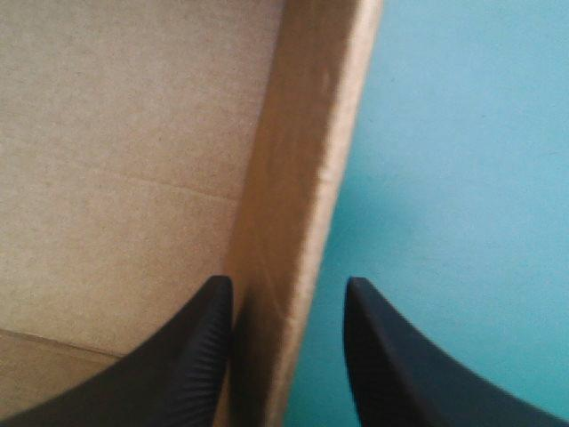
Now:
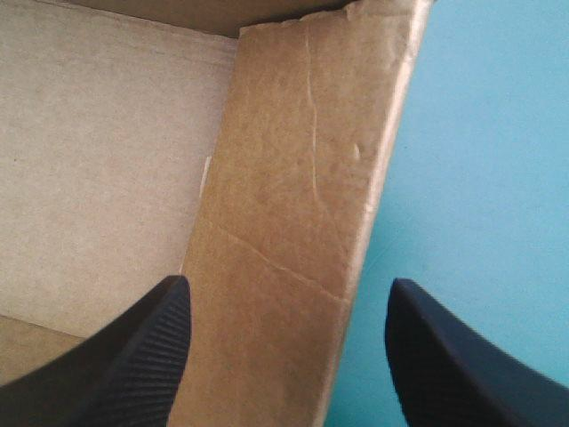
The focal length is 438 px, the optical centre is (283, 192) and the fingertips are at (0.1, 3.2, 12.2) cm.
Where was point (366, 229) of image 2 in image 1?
[323, 209]
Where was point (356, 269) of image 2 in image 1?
[306, 271]
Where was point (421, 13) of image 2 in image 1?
out of view
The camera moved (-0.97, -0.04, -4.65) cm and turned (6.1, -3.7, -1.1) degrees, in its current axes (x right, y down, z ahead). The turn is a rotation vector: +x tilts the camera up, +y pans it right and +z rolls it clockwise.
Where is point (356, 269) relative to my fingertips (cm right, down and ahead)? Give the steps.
In image 1: (306, 271)
Lens distortion: small
Corrected for the turn = (306, 271) rotated by (-6.1, 3.7, 1.1) degrees = (333, 322)
Disparity in y = 322 - 269 = 53 px
Pixels from centre = 322 - 192 = 130 px
Depth = (focal length * move down - pixels from centre * move ahead) / disparity = (438 * (-0.04) - 130 * (-4.65)) / 53 = (-17.52 - (-604.5)) / 53 = 586.98 / 53 = 11.1 cm
Right of the camera = (x - centre x) * depth / focal length = (356 - 283) * 11.1 / 438 = 1.8 cm
Down from the camera = (y - centre y) * depth / focal length = (269 - 192) * 11.1 / 438 = 2.0 cm
Offset = (right, down, depth) - fingertips = (1.8, 2.0, 11.1) - (0.1, 3.2, 12.2) = (1.7, -1.2, -1.1) cm
Is that point where the fingertips would close? maybe
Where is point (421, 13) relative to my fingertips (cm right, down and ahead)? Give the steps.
In image 1: out of view, so can't triangulate
Depth ~ 11.5 cm
Right of the camera = (x - centre x) * depth / focal length = (421 - 283) * 11.5 / 438 = 3.6 cm
Down from the camera = (y - centre y) * depth / focal length = (13 - 192) * 11.5 / 438 = -4.7 cm
Offset = (right, down, depth) - fingertips = (3.6, -4.7, 11.5) - (0.1, 3.2, 12.2) = (3.5, -7.9, -0.7) cm
Is that point where the fingertips would close? no
